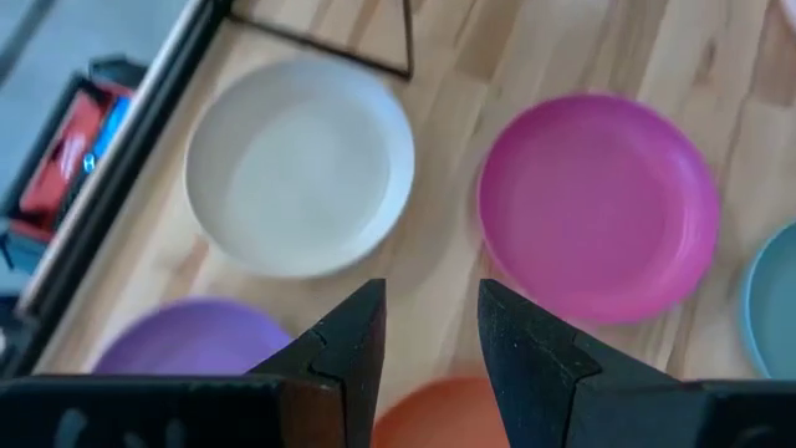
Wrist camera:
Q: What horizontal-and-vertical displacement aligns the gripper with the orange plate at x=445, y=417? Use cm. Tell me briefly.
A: Roughly 2.5 cm to the right and 19.7 cm down.
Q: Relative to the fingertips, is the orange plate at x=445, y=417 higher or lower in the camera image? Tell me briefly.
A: The orange plate at x=445, y=417 is lower in the camera image.
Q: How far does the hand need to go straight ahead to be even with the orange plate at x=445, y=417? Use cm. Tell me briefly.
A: 15.3 cm more.
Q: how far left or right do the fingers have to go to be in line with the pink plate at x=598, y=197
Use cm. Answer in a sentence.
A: I'd say 16.4 cm to the right.
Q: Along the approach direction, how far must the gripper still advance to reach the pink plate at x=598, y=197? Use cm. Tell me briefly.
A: About 24.8 cm along the axis.
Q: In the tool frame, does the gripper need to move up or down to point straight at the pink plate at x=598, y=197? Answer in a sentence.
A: For pointing at the pink plate at x=598, y=197, the required vertical shift in gripper coordinates is down.
